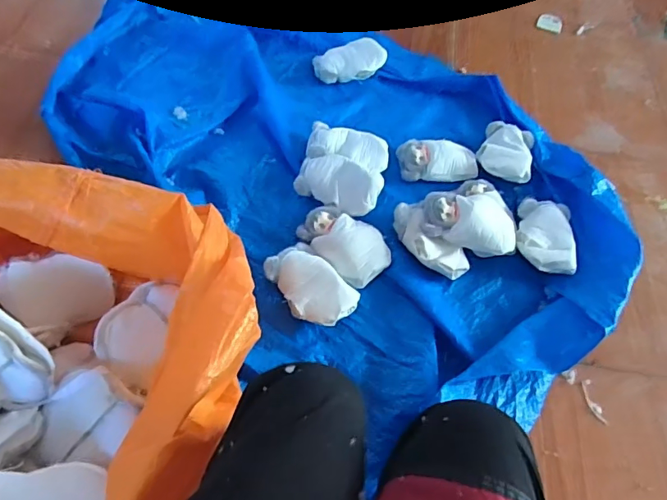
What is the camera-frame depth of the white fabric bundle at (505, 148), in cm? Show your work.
Opposite edges: (505, 122), (505, 180)
Actual size across the view ≈ 13.8 cm
Size in the image = 180 - 122 = 58 px
Focal length ≈ 480 px
Depth = focal length · actual size / size in the image = 480 · 13.8 / 58 = 114.2 cm
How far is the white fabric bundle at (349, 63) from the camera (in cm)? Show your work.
Opposite edges: (315, 75), (385, 49)
Actual size across the view ≈ 19.8 cm
Size in the image = √((385 - 315)² + (75 - 49)²) = 75 px
Depth = focal length · actual size / size in the image = 480 · 19.8 / 75 = 126.7 cm
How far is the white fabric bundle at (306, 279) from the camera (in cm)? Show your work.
Opposite edges: (266, 258), (335, 324)
Actual size across the view ≈ 18.3 cm
Size in the image = √((335 - 266)² + (324 - 258)²) = 95 px
Depth = focal length · actual size / size in the image = 480 · 18.3 / 95 = 92.5 cm
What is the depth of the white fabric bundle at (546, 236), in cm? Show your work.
Opposite edges: (549, 200), (549, 273)
Actual size across the view ≈ 15.4 cm
Size in the image = 273 - 200 = 73 px
Depth = focal length · actual size / size in the image = 480 · 15.4 / 73 = 101.3 cm
